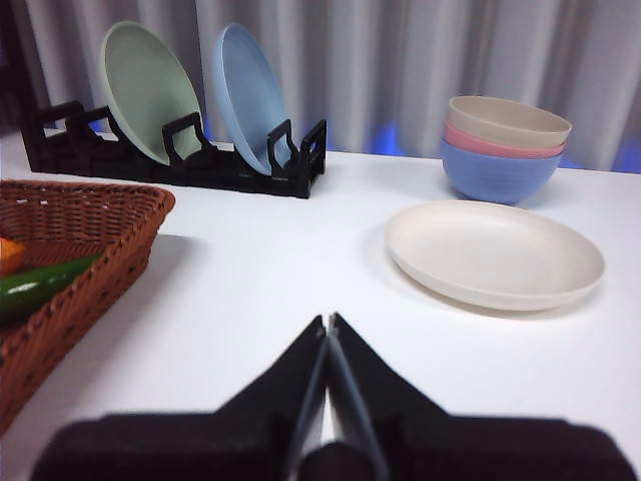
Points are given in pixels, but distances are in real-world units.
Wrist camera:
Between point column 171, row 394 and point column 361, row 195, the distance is 39.0 cm.
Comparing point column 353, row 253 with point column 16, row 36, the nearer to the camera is point column 353, row 253.
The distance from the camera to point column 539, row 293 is 40.3 cm.
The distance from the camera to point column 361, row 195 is 61.7 cm.
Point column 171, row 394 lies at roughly 29.1 cm from the camera.
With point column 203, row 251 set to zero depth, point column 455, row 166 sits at 10.8 cm.
